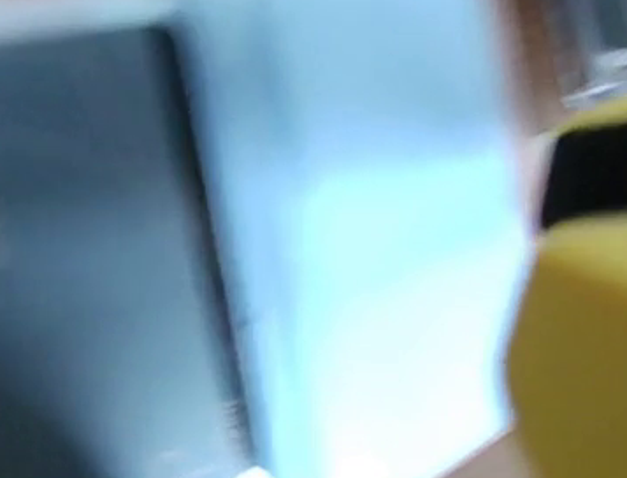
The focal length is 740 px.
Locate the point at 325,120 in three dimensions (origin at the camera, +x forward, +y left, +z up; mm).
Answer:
(121, -2, 19)

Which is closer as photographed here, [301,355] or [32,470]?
[32,470]

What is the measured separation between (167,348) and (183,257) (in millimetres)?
13

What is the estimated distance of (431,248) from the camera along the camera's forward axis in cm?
13.8

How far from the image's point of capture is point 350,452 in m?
0.127

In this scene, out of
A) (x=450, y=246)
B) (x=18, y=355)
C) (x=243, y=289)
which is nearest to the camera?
(x=18, y=355)

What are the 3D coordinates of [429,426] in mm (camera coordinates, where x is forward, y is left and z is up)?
(140, -23, -36)

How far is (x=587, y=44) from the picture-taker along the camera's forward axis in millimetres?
171

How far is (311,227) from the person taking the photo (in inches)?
4.68

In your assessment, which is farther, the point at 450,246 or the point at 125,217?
the point at 450,246

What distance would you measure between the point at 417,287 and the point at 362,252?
0.051ft

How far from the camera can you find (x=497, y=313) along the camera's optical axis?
15.3 cm

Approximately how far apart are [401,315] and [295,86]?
0.045 meters

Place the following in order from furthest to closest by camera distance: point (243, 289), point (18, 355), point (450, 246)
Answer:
point (450, 246)
point (243, 289)
point (18, 355)

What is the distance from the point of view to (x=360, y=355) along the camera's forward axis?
0.127 metres

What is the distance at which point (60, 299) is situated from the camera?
0.093 metres

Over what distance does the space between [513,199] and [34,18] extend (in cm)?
10.4

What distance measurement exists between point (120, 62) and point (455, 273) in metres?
0.076

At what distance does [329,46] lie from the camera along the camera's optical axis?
122 mm

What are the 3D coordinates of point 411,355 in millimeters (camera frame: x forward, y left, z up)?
(135, -19, -21)

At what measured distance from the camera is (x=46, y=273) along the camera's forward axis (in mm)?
92

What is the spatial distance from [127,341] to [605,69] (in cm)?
13.4
